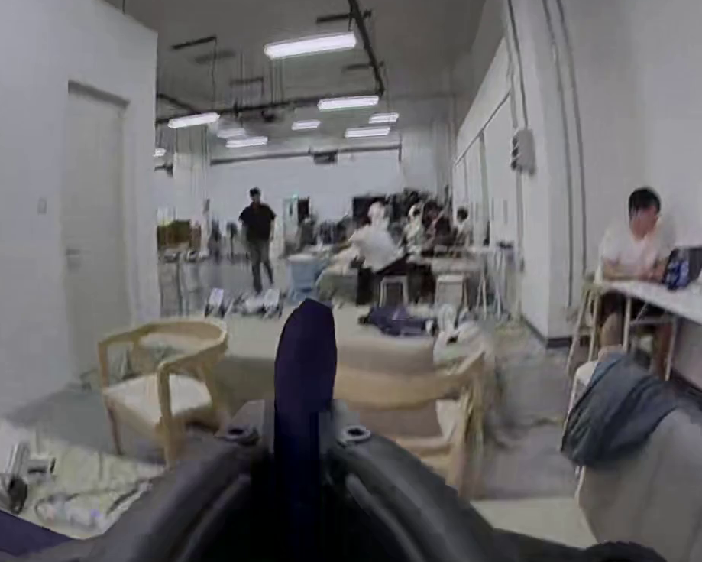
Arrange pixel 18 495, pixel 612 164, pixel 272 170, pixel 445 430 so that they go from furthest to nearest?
pixel 272 170
pixel 612 164
pixel 445 430
pixel 18 495

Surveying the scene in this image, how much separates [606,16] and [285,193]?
6137 mm

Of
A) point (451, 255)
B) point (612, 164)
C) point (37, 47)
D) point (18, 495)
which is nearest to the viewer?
point (18, 495)

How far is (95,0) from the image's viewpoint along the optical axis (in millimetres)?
2571

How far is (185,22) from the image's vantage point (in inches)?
276.89

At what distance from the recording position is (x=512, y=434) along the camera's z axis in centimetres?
217.0

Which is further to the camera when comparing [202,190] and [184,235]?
[202,190]

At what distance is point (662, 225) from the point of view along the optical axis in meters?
2.497

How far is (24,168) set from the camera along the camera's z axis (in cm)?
219.6

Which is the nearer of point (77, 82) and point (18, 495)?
point (18, 495)

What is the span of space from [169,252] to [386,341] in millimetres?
5956

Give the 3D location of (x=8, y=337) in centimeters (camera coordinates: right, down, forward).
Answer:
(-211.4, 43.8, 214.8)

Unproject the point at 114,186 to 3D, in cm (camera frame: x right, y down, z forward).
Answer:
(-200.3, -75.9, 324.7)

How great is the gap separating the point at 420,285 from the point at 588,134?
2.676m

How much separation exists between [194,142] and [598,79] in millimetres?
7397

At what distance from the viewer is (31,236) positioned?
2330 mm

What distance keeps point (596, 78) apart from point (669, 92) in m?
0.954

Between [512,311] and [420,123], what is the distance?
4508mm

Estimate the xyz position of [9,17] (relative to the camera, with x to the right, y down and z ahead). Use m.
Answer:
(-2.149, -1.614, 1.798)

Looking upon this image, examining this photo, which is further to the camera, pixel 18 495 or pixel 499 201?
pixel 499 201

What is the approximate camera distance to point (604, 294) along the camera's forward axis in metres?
2.475

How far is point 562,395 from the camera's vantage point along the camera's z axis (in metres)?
2.564

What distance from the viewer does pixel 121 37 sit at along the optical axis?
9.873 feet
